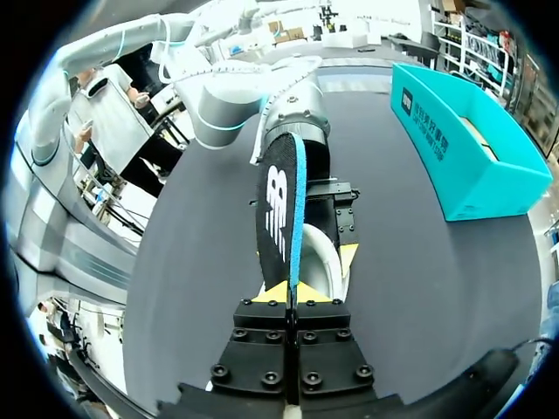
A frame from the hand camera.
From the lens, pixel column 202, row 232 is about 316 millimetres away.
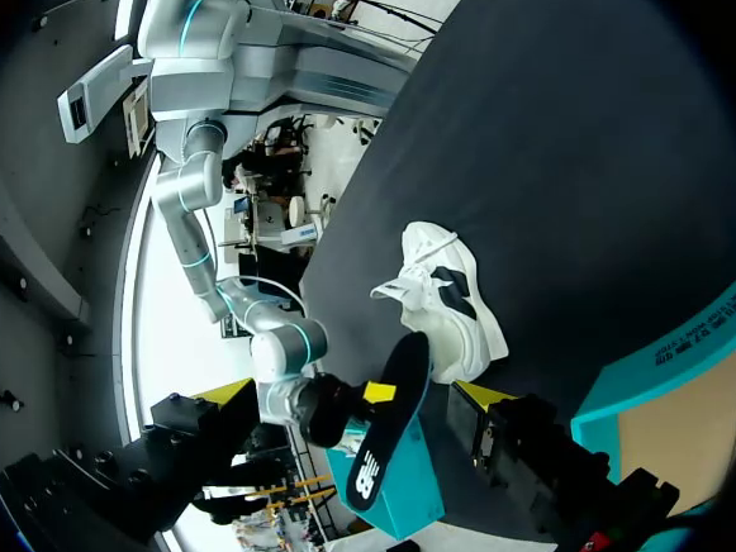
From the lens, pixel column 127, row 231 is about 2406 millimetres away.
